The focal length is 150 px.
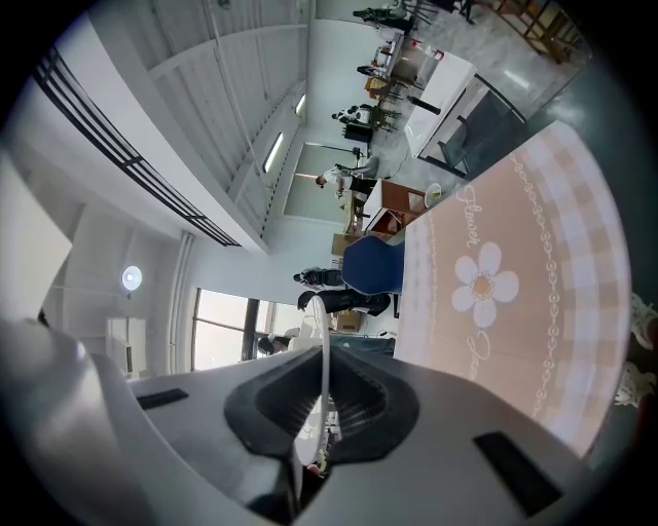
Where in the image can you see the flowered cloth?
[513,268]

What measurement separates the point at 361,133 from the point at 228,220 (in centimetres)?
553.2

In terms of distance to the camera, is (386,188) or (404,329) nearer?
(404,329)

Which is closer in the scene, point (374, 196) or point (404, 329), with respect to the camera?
point (404, 329)

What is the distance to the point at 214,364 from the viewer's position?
3.335 m

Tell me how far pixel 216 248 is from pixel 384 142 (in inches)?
214.99

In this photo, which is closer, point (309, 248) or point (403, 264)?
point (403, 264)

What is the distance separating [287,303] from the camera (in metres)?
3.761

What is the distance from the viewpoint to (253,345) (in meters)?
3.580

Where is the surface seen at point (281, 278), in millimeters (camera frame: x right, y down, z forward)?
(-1196, 245, 3800)

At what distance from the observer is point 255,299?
368.9cm

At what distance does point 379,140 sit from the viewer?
375.8cm

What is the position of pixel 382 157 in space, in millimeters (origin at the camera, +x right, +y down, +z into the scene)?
(1429, -2948, 3456)

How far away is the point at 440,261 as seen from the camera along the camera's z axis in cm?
39.9

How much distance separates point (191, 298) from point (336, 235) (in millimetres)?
4375

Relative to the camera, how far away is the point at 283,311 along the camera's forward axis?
12.907ft

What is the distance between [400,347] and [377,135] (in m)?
5.980

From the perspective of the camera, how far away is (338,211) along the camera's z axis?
14.040 feet
